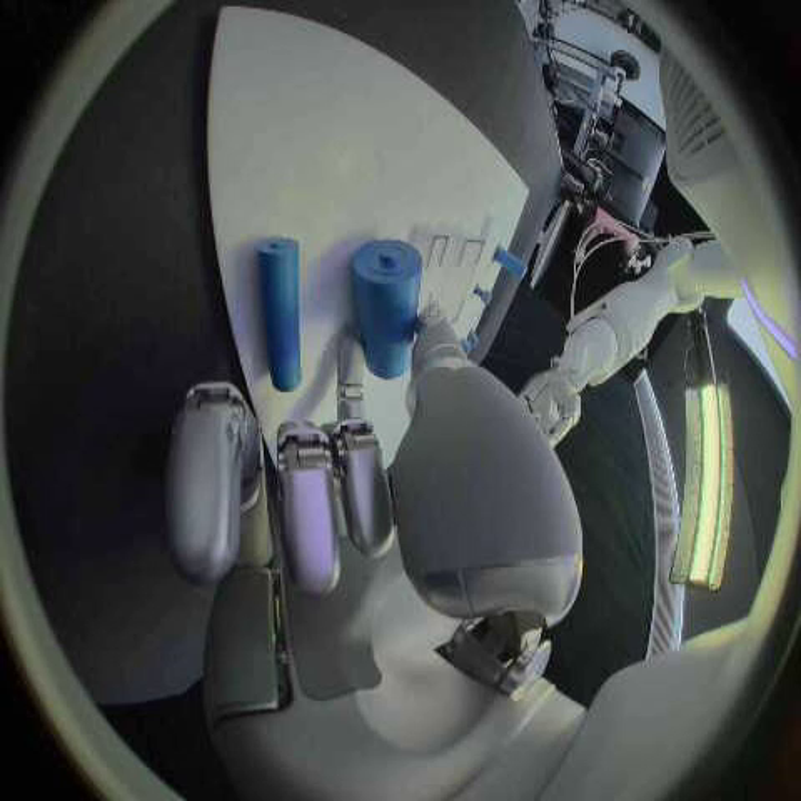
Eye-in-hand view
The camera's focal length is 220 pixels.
the thinner blue rod at <279, 309> measured length - 5.0 cm
